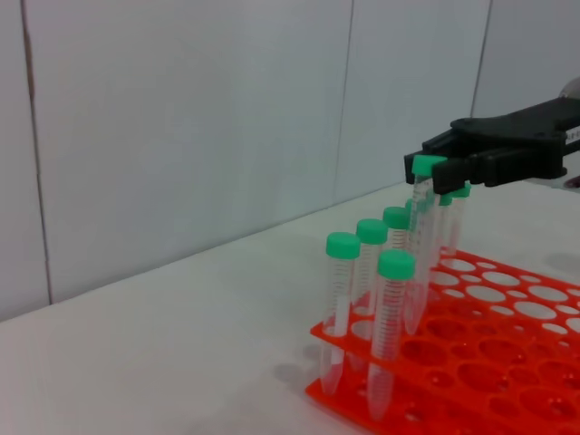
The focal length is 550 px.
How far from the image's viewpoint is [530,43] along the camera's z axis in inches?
35.29

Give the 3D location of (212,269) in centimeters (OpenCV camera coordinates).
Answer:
(-7.1, 5.0, 55.0)

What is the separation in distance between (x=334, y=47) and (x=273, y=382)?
0.42 m

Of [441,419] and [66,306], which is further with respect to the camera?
[66,306]

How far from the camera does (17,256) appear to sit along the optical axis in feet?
1.46

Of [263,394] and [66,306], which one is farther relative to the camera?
[66,306]

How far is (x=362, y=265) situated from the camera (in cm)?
36.7

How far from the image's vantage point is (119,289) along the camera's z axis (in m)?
0.50

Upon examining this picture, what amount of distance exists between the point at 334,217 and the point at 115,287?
0.31 m

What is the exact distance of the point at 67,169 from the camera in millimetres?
454

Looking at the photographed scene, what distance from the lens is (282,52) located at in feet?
1.95

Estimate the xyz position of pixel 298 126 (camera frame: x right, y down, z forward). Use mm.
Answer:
(18, -110, 651)

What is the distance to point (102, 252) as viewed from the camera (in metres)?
0.50

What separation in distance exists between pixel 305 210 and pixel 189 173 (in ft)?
0.67

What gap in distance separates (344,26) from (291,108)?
124 millimetres

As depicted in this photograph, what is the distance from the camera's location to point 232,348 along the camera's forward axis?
0.43m

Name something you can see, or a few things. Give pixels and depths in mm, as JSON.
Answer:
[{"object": "orange rack", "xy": [508, 340], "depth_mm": 363}, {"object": "green-capped tube", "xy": [420, 238], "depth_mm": 366}]

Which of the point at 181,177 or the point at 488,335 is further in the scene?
the point at 181,177
